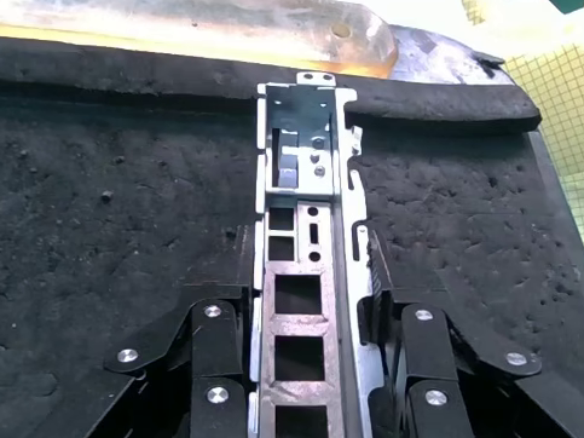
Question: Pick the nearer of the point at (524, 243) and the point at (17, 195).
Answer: The point at (17, 195).

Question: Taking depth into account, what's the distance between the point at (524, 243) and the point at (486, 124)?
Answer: 55 millimetres.

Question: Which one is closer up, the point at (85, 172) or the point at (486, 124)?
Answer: The point at (85, 172).

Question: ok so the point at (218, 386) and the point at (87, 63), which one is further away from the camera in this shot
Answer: The point at (87, 63).

